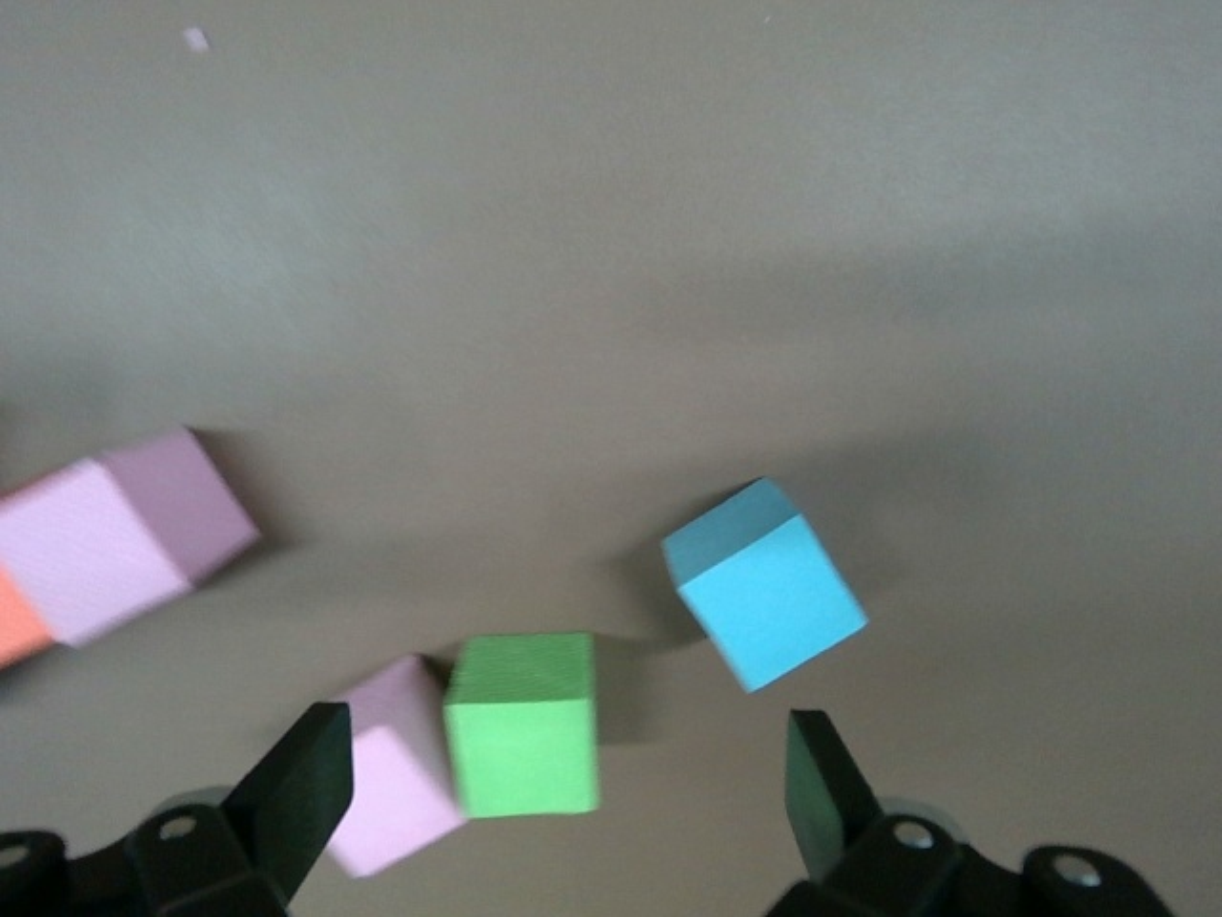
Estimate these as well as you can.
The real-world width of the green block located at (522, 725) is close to 7 cm.
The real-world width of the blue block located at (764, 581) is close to 6 cm.
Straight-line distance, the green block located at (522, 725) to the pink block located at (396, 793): 7 cm.
